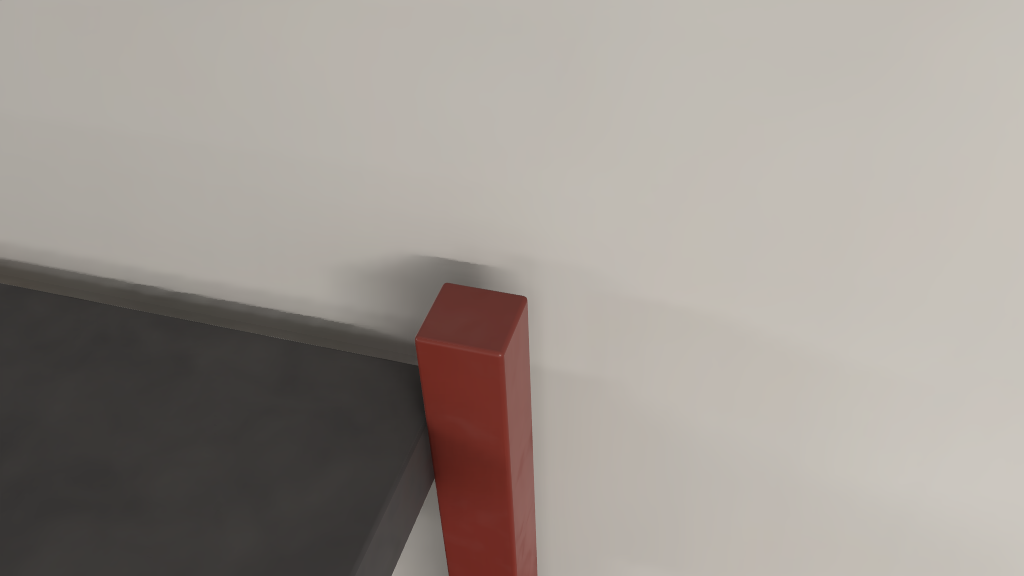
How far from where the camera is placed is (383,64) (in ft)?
1.234

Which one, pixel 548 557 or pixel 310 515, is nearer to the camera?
pixel 310 515

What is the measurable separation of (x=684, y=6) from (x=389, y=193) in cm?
15.3

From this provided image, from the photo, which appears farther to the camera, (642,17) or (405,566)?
(405,566)

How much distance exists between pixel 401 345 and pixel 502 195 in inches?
4.54

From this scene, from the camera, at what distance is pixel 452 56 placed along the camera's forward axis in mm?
365

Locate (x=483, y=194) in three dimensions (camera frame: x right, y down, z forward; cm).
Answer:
(-1.2, -3.8, 40.4)

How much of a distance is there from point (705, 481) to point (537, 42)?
240 millimetres

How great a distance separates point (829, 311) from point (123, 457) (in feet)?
0.954

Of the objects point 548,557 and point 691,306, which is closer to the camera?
point 691,306

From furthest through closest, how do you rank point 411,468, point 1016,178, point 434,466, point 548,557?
point 548,557 → point 434,466 → point 411,468 → point 1016,178

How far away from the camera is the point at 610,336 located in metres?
0.435

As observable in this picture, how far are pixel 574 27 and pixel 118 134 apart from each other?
0.224 metres

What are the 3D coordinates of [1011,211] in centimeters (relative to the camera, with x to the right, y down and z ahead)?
(17.2, -2.6, 33.9)

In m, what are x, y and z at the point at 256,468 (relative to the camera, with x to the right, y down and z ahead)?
(-0.102, 0.072, 0.394)

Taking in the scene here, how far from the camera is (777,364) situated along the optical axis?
417 millimetres

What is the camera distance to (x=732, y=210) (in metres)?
0.373

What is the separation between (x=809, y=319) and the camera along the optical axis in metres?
0.396

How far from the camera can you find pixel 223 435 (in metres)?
0.407

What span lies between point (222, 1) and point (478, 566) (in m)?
0.277

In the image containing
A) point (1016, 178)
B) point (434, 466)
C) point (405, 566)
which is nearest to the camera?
point (1016, 178)

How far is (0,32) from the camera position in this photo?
0.424 metres

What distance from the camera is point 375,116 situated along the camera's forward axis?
394 millimetres
